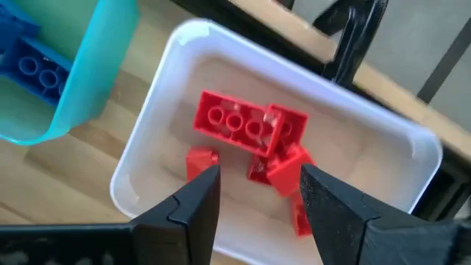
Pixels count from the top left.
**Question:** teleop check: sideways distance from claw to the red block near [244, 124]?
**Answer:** left 0.7 cm

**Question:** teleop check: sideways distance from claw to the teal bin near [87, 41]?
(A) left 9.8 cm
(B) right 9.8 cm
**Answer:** A

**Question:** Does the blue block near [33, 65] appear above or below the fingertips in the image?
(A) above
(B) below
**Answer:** A

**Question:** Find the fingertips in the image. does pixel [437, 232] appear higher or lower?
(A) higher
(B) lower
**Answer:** B

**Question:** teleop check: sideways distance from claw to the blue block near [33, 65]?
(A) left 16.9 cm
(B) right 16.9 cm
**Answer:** A

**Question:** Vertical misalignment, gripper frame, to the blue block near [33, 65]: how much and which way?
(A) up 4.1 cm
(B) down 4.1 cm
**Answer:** A

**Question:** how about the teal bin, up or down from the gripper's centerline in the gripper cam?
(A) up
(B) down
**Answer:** A

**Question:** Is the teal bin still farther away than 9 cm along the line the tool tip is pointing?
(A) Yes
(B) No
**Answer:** B

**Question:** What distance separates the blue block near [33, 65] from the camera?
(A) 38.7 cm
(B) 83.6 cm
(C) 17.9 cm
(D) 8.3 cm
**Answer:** C

